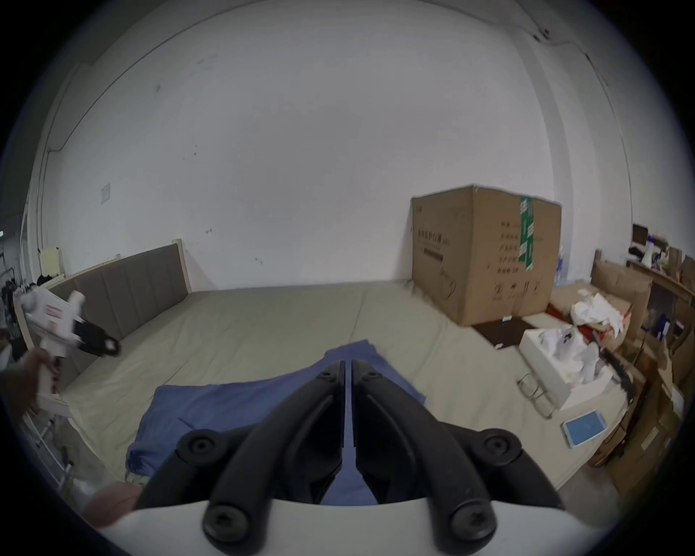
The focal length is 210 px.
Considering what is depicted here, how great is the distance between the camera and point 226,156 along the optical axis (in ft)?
3.201

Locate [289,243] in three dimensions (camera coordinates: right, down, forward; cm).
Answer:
(-33.5, -20.1, 115.5)

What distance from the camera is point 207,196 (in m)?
1.039

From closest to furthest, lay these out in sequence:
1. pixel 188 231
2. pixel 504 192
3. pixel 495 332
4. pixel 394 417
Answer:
pixel 394 417 < pixel 504 192 < pixel 495 332 < pixel 188 231

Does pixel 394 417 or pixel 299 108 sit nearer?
pixel 394 417

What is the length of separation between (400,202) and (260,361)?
104.8cm

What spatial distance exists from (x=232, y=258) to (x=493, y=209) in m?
1.362

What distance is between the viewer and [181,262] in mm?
1095

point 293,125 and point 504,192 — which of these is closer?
point 504,192

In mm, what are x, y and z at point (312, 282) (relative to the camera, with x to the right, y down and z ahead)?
(-212, 27, 1227)

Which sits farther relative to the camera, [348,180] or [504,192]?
[348,180]

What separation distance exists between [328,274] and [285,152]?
2.522 ft

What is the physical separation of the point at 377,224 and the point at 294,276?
0.578 meters

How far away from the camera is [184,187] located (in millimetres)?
1002

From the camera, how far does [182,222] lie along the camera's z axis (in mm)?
1068

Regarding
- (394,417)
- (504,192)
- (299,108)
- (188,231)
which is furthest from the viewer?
(188,231)

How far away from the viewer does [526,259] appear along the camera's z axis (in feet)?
1.919

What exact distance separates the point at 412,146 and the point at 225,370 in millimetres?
1366

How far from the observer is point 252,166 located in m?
1.010

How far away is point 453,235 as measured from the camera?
698mm

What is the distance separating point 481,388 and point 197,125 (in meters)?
1.930

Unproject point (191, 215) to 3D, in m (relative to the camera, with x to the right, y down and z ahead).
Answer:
(-1.030, -0.414, 1.062)

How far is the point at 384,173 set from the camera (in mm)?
1056
